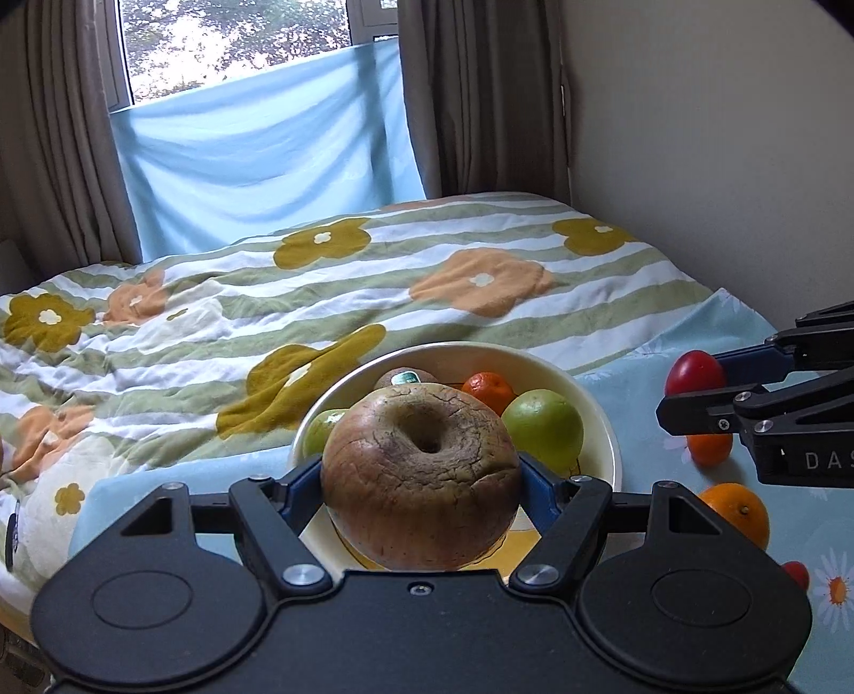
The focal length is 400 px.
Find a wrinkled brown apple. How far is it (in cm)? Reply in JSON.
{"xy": [419, 473], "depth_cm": 10.9}
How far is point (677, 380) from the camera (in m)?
0.152
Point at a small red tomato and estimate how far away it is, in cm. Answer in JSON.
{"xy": [695, 369], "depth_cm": 14.9}
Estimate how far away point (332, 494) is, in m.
0.115
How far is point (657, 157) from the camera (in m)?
0.840
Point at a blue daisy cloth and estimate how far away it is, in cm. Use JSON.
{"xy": [710, 326], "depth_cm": 34.7}
